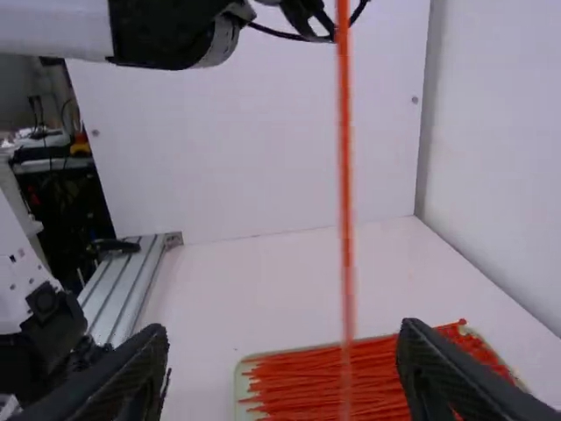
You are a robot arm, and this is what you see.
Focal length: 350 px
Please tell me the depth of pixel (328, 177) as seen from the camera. 85.1 cm
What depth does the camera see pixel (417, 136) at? 84.5 cm
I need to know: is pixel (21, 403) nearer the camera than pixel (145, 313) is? yep
